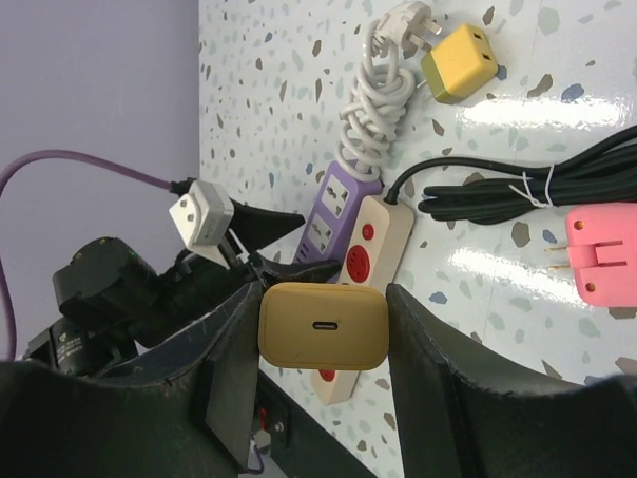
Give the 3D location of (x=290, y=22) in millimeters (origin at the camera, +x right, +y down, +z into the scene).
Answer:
(-34, -260, 500)

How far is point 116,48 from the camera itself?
0.694m

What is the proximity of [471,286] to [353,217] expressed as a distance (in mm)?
130

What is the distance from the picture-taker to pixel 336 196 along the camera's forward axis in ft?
1.355

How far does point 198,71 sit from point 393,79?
0.544 metres

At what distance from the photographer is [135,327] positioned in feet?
1.237

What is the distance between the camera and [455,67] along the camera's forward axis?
302 millimetres

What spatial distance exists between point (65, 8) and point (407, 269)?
2.150 ft

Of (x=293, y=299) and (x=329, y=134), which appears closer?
(x=293, y=299)

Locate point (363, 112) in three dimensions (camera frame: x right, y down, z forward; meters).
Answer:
(0.041, -0.114, 0.374)

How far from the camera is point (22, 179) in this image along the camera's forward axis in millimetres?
660

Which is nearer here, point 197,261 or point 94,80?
point 197,261

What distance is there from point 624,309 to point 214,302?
0.324m

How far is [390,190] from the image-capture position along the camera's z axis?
37.4 centimetres

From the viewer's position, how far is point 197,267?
0.390m

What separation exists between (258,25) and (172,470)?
59.1cm

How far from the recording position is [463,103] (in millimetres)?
329

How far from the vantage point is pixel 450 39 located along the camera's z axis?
0.302 meters

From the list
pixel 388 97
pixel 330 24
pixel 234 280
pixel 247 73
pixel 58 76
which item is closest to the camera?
pixel 388 97

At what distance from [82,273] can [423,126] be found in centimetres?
31.0

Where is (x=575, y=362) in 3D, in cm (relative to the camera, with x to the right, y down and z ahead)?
(17.9, 8.6, 28.0)

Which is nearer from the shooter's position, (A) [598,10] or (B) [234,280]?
(A) [598,10]

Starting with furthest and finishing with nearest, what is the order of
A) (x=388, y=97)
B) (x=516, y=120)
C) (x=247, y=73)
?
(x=247, y=73)
(x=388, y=97)
(x=516, y=120)
